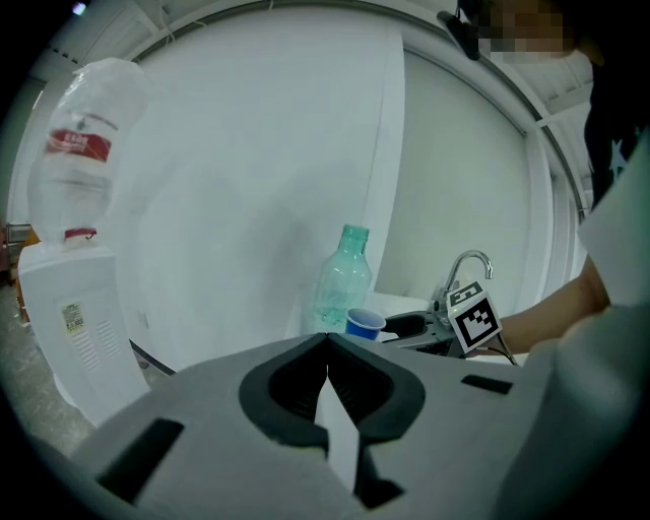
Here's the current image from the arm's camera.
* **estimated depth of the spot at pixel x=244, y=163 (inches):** 17
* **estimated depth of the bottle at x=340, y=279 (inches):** 13
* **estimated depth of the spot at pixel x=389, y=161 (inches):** 17
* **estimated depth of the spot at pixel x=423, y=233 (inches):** 25
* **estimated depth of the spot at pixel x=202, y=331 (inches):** 21
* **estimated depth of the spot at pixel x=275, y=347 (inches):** 3
